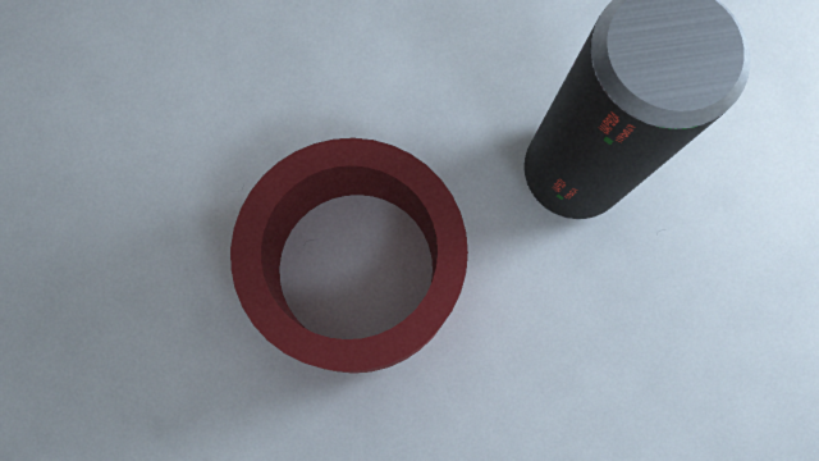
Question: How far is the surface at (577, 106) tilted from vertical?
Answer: 0 degrees

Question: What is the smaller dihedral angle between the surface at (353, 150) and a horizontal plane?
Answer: 0 degrees

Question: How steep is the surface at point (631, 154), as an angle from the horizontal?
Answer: 90 degrees

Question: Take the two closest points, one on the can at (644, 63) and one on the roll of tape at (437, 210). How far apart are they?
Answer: 45 mm

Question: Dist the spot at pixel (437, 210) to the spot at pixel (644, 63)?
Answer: 110 mm

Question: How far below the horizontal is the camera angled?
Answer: 77 degrees

